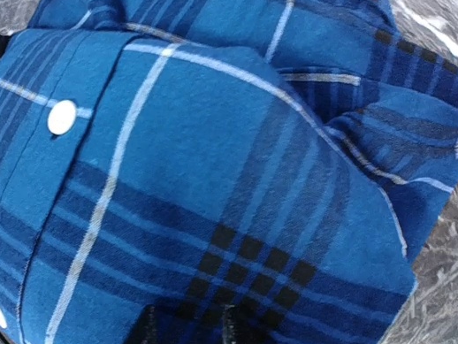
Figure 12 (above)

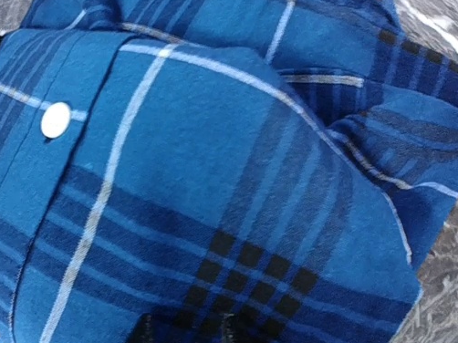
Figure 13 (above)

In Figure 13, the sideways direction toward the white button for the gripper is left.
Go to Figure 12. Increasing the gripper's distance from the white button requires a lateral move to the right.
